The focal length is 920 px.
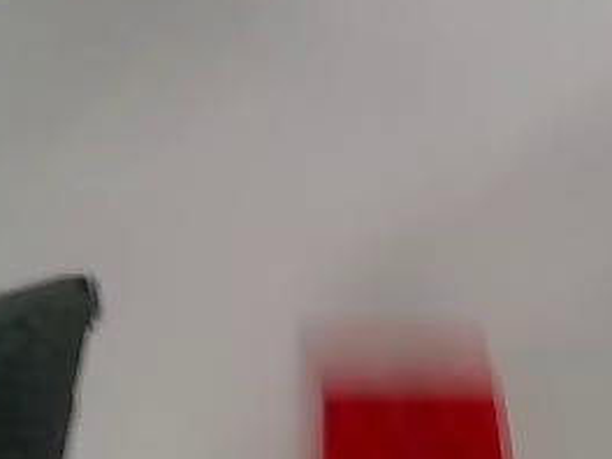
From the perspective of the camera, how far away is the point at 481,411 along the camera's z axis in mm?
147

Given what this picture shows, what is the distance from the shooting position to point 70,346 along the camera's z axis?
97 mm

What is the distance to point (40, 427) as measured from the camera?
86mm

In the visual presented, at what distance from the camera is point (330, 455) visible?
0.146 meters
